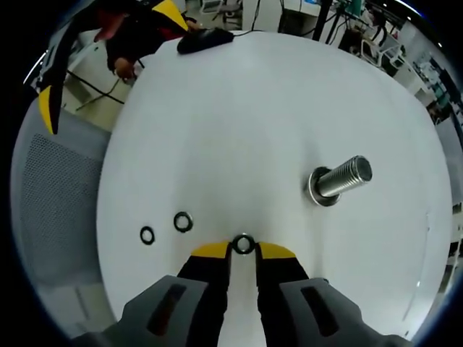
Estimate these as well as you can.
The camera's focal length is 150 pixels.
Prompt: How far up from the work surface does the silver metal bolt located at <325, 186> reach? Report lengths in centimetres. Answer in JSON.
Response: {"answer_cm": 6.6}

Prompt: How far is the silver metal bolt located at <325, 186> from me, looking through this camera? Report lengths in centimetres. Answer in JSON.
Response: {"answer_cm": 10.7}

